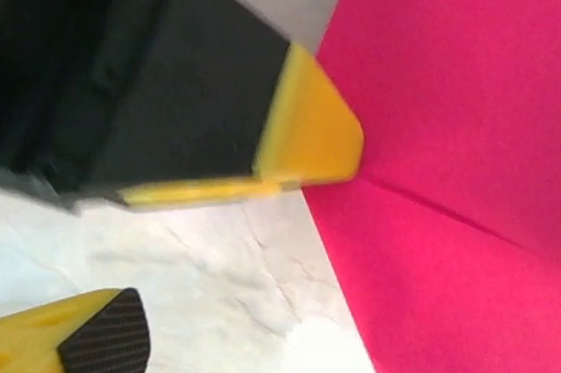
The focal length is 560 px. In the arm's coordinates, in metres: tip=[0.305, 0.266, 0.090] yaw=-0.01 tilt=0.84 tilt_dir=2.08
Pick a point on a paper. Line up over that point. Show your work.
Paper: at (513, 134)
Where the gripper would land: (505, 285)
Offset right in the image ≈ 0.006 m
Offset up in the image ≈ 0.044 m
Image right, in the arm's axes = (cos(yaw), sin(yaw)) = (cos(-0.01), sin(-0.01)) = (1.000, -0.010)
Image up, in the arm's axes = (-sin(yaw), cos(yaw)) = (0.010, 1.000)
Move = offset right × image right + offset up × image up = 0.006 × (1.000, -0.010) + 0.044 × (0.010, 1.000) = (0.006, 0.044) m
Target = tip + move = (0.305, 0.266) + (0.006, 0.044) = (0.311, 0.310) m
Distance to move = √(0.006² + 0.044²) = 0.044 m
Already lined up (within 0.02 m)? 0.044 ≥ 0.02, so no
